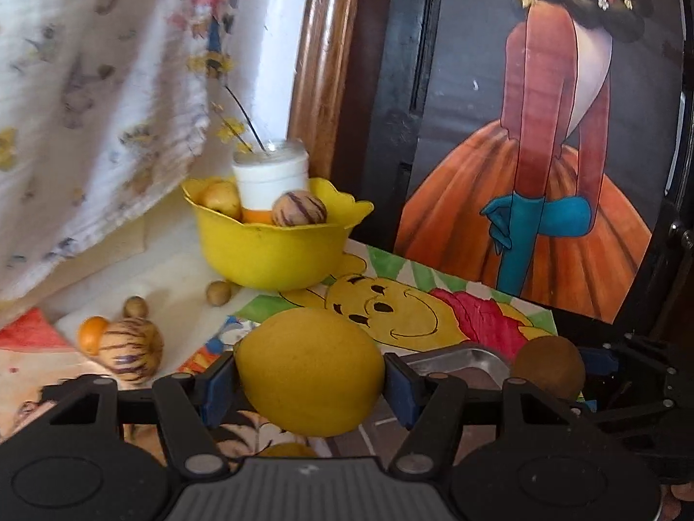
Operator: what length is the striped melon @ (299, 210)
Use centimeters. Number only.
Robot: 5.0
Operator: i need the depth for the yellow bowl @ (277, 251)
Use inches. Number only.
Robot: 13.9
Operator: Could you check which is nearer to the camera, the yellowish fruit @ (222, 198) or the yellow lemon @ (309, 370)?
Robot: yellow lemon
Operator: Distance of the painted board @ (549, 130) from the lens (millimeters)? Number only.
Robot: 552
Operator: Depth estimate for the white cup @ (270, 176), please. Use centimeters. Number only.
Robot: 35.0
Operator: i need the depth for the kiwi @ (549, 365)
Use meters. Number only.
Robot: 0.184
